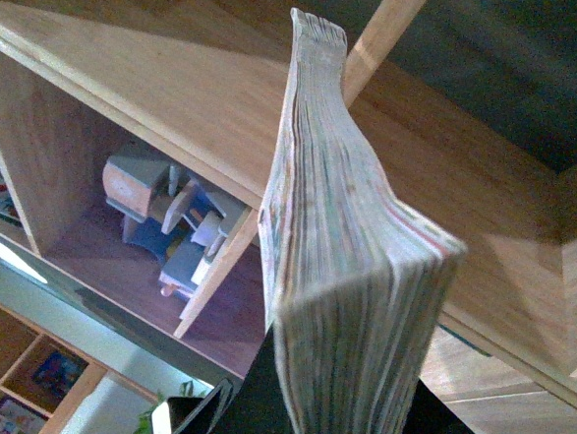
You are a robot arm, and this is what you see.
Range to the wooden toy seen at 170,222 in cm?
59.2
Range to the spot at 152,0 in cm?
40.4
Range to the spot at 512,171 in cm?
51.1
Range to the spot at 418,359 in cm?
6.4
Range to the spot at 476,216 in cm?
43.4
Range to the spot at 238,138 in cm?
35.8
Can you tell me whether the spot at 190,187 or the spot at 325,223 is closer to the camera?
spot at 325,223
